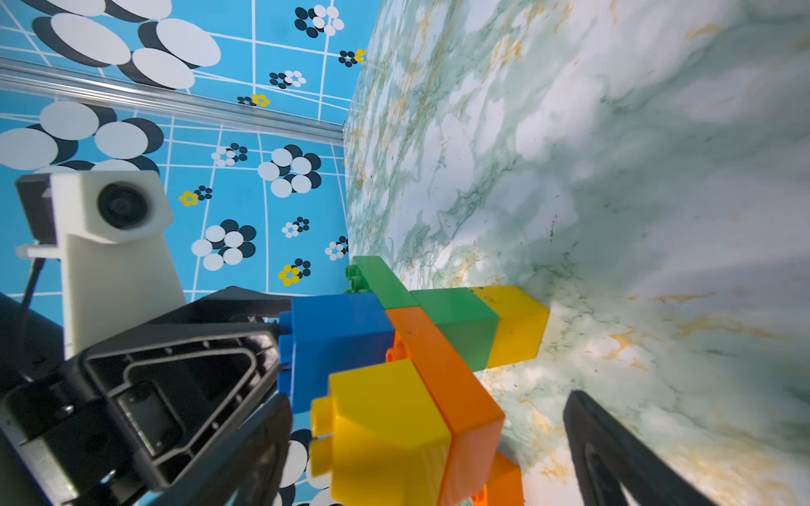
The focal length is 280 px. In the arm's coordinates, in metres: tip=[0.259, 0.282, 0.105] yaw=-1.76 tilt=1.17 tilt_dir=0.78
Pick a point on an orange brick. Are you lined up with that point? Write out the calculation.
Orange brick: pixel (442, 364)
Spot straight below the gripper: (422, 408)
Error right in the image ≈ -0.001 m
Error up in the image ≈ 0.012 m
Image right, in the arm's axes = (cos(yaw), sin(yaw)) = (cos(-1.76), sin(-1.76)) = (-0.188, -0.982)
Image up, in the arm's axes = (-sin(yaw), cos(yaw)) = (0.982, -0.188)
Move = error right · image right + error up · image up = -0.001 · (-0.188, -0.982) + 0.012 · (0.982, -0.188) = (0.012, -0.001) m
Goal = tip + move = (0.259, 0.282) + (0.012, -0.001) = (0.271, 0.281) m
Distance to move = √(0.012² + (-0.001)²) = 0.012 m
Lined up (within 0.02 m)? 0.012 < 0.02, so yes
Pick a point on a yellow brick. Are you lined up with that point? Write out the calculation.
Yellow brick: pixel (381, 407)
Spot straight below the gripper: (422, 408)
Error right in the image ≈ 0.007 m, after correcting for the viewing angle (in raw pixels, the point is left of the landing spot)
Error up in the image ≈ 0.006 m
Image right, in the arm's axes = (cos(yaw), sin(yaw)) = (cos(-1.76), sin(-1.76)) = (-0.188, -0.982)
Image up, in the arm's axes = (-sin(yaw), cos(yaw)) = (0.982, -0.188)
Move = error right · image right + error up · image up = 0.007 · (-0.188, -0.982) + 0.006 · (0.982, -0.188) = (0.005, -0.008) m
Goal = tip + move = (0.259, 0.282) + (0.005, -0.008) = (0.264, 0.274) m
Distance to move = √(0.005² + (-0.008)²) = 0.009 m
Lined up (within 0.02 m)? 0.009 < 0.02, so yes
